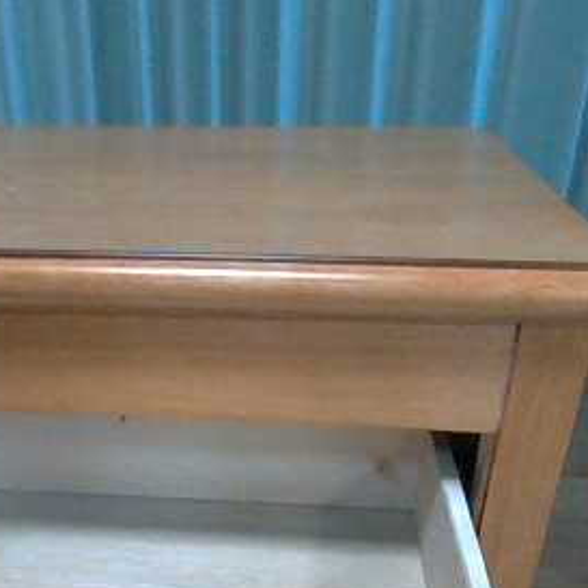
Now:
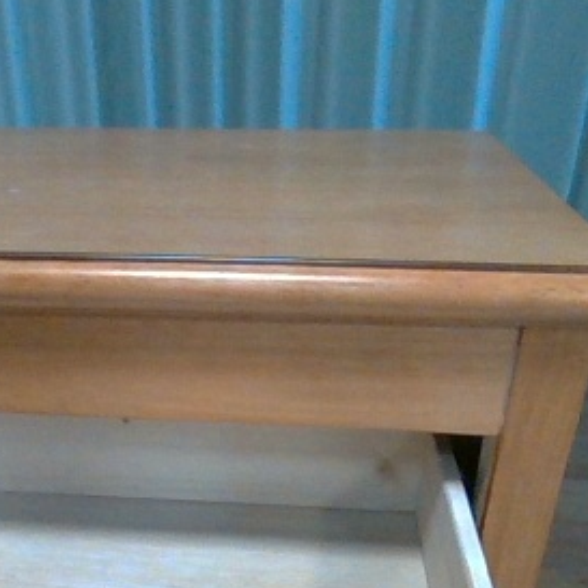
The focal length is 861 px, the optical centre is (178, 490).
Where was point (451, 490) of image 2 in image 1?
[448, 487]
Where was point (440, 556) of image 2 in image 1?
[438, 554]
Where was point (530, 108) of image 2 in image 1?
[528, 107]
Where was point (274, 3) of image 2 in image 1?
[272, 1]
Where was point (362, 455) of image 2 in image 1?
[360, 453]
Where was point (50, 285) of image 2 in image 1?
[47, 283]
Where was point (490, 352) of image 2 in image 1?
[487, 349]
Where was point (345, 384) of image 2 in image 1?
[343, 382]
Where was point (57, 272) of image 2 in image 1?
[54, 270]
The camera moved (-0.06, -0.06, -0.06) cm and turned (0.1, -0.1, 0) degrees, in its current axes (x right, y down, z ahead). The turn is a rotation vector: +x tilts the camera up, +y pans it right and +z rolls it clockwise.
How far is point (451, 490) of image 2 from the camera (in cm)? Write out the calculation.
Same point in image 1: (448, 487)
Lens distortion: small
Without the rotation = (448, 487) rotated by (-0.1, 0.1, 0) degrees = (450, 489)
Shift in x = 450 - 451 = -1 px, too small to triangulate
Depth by eye ≈ 47.8 cm
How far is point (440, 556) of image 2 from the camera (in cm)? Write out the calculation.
Same point in image 1: (438, 554)
Lens distortion: small
Without the rotation = (438, 554) rotated by (-0.1, 0.1, 0) degrees = (440, 556)
Shift in x = 440 - 440 = 0 px, too small to triangulate
Depth by eye ≈ 48.0 cm
